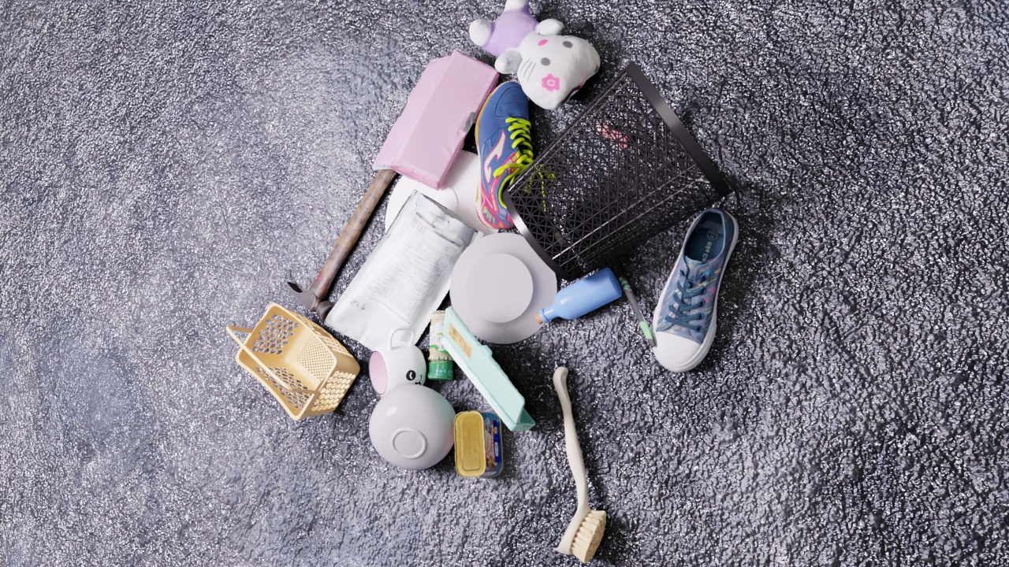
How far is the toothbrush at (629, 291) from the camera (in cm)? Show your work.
Edges: (626, 248), (651, 347)
Physical size parallel to the image plane ≈ 14.6 cm
Size in pixels = √((651 - 626)² + (347 - 248)²) = 102 px
Focal length ≈ 720 px
Distance = focal length × physical size / size in pixels = 720 × 14.6 / 102 = 103.1 cm
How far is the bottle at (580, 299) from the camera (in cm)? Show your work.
Edges: (537, 319), (618, 280)
Physical size parallel to the image plane ≈ 13.3 cm
Size in pixels = √((618 - 537)² + (319 - 280)²) = 90 px
Distance = focal length × physical size / size in pixels = 720 × 13.3 / 90 = 106.4 cm
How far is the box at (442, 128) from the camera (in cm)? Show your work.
Edges: (469, 56), (405, 176)
Physical size parallel to the image plane ≈ 22.8 cm
Size in pixels = √((469 - 405)² + (176 - 56)²) = 136 px
Distance = focal length × physical size / size in pixels = 720 × 22.8 / 136 = 120.7 cm
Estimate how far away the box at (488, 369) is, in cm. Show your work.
Edges: (443, 317), (531, 428)
Physical size parallel to the image plane ≈ 20.7 cm
Size in pixels = √((531 - 443)² + (428 - 317)²) = 142 px
Distance = focal length × physical size / size in pixels = 720 × 20.7 / 142 = 105.0 cm
